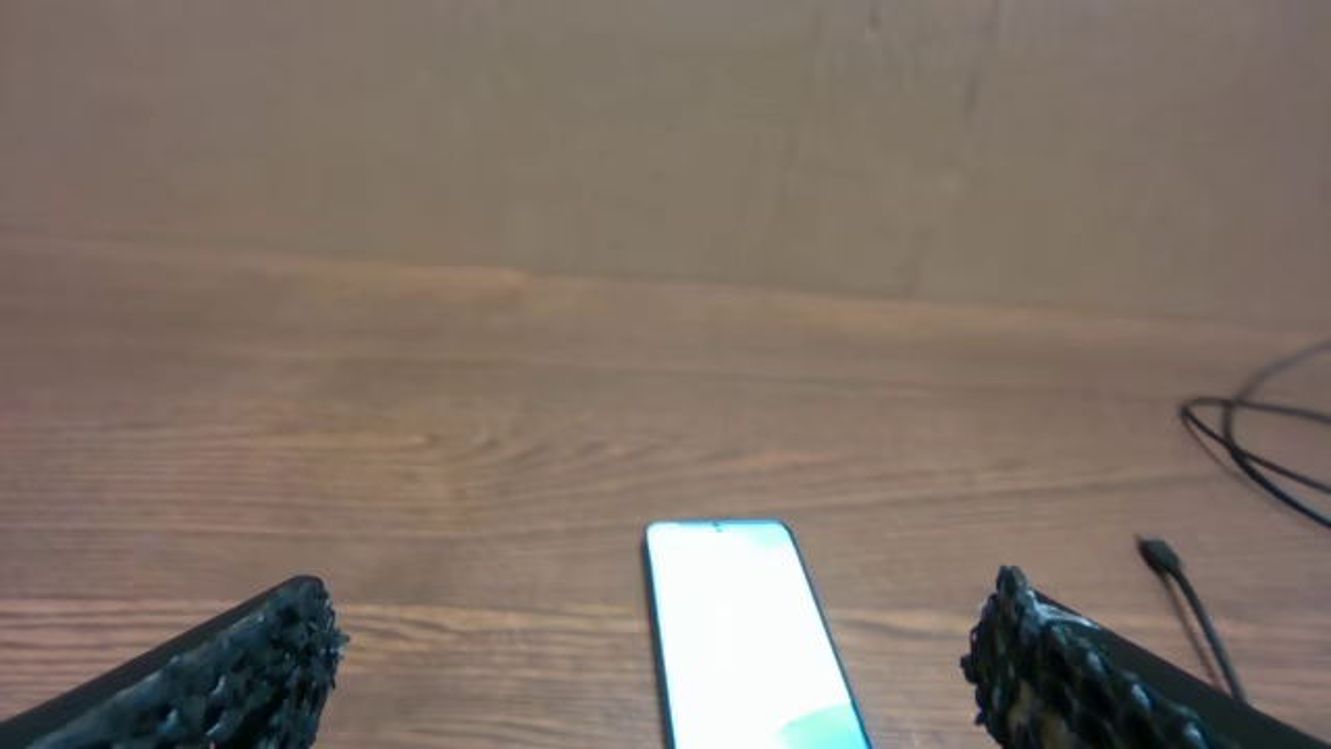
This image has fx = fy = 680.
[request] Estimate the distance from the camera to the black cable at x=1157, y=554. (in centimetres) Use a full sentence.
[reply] The camera is separated from the black cable at x=1157, y=554 by 36.2 centimetres.
